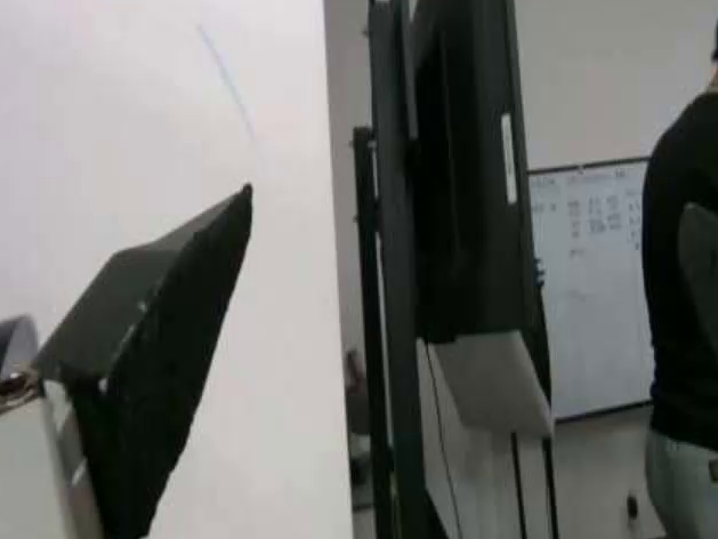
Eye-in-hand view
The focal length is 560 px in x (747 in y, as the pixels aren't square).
Comparing the point at column 690, row 489 and the point at column 563, row 63, the smaller distance from the camera belongs to the point at column 690, row 489.
Comparing the point at column 400, row 265 and the point at column 618, row 338, the smaller distance from the camera belongs to the point at column 400, row 265.
Comparing the point at column 16, row 153 and the point at column 521, row 473, the smaller distance from the camera belongs to the point at column 16, row 153.
From the lens, the point at column 478, row 356 is about 185 cm away.
